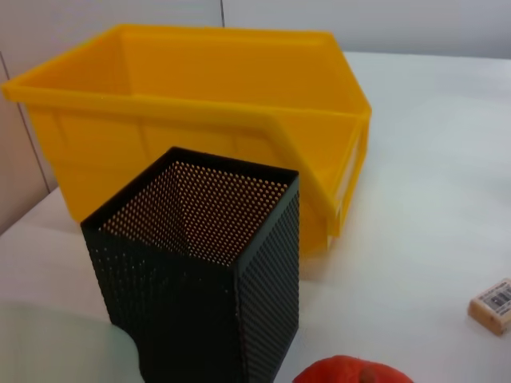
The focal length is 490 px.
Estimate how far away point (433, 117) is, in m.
0.49
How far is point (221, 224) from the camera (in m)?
0.27
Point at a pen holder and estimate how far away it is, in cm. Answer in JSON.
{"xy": [207, 272], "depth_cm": 18.0}
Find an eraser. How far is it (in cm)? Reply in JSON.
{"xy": [493, 302], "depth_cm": 27.6}
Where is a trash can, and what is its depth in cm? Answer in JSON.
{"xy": [200, 104], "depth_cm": 27.1}
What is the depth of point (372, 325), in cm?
28.6
